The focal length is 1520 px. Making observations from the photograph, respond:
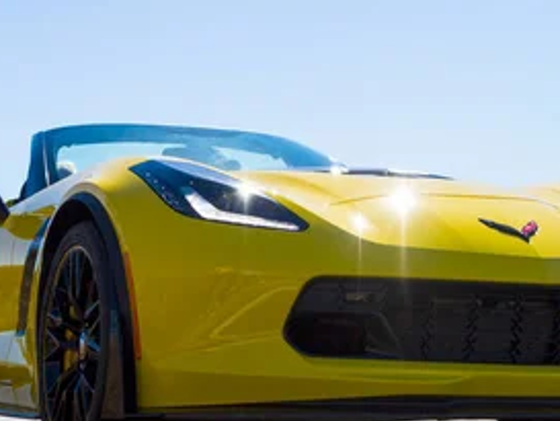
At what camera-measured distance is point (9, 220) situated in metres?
6.13

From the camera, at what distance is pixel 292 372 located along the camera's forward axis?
14.7ft

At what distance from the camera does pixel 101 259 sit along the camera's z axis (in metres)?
4.86

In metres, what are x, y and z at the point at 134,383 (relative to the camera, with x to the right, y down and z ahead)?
(-0.45, 0.53, 4.63)

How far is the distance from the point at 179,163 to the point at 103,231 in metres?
0.35

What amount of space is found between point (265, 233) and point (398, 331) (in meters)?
0.50

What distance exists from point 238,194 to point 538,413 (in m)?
1.13

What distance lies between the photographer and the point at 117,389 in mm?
4646

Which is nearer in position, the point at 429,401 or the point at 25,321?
the point at 429,401

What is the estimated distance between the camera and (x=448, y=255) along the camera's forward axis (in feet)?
15.1

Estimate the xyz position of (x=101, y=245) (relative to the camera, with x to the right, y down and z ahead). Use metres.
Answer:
(-0.58, 0.11, 4.93)

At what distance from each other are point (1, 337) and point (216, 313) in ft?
5.64

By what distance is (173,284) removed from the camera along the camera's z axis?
4.60 meters

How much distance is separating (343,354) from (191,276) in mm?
513

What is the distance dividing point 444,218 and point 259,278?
2.09ft

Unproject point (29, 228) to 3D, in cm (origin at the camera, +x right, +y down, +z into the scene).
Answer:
(-95, 7, 576)

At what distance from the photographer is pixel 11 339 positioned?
5830 mm

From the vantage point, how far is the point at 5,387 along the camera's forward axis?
594 centimetres

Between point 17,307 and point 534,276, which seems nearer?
point 534,276

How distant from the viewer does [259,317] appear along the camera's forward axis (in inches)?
178
